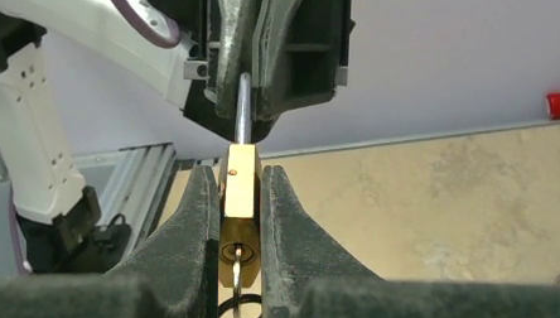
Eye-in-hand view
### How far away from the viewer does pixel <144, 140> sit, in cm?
92 centimetres

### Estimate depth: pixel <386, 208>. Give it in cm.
71 centimetres

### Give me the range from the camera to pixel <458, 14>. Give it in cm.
75 centimetres

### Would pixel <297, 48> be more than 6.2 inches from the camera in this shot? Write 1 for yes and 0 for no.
1

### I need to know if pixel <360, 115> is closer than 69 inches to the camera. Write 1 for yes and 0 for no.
1

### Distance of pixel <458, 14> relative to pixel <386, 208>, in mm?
285 millimetres

